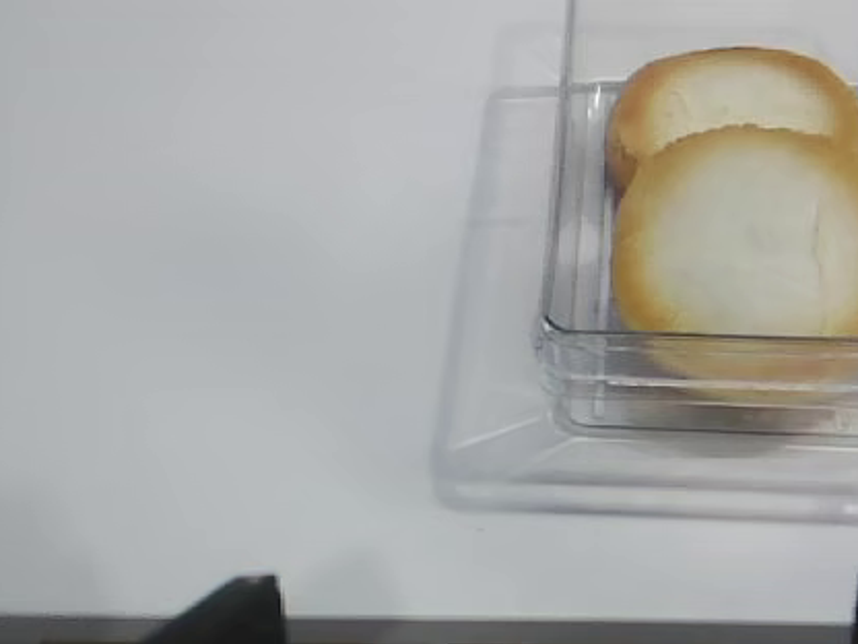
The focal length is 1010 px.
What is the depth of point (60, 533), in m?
0.303
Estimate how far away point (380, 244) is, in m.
0.370
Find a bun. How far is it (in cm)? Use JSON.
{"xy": [675, 98], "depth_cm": 38.1}
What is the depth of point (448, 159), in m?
0.396
